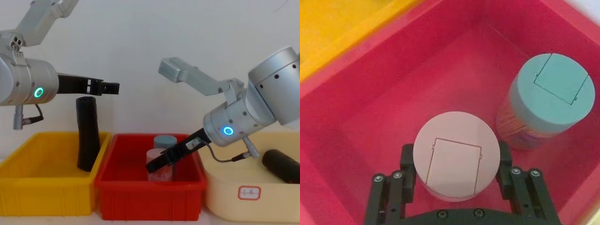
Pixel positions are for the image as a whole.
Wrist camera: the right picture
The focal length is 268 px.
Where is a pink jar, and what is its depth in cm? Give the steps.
Location: (456, 159)
Opposite edges: (431, 119), (481, 190)
Apparent span = √((481 - 431)² + (190 - 119)²) = 87 px
Physical span ≈ 4.9 cm
Distance from the camera = focal length × physical span / apparent span = 268 × 4.9 / 87 = 15.1 cm
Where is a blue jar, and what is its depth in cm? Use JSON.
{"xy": [551, 100], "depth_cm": 16.2}
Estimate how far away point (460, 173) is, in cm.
14.7
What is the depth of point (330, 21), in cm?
28.0
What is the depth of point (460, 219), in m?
0.11
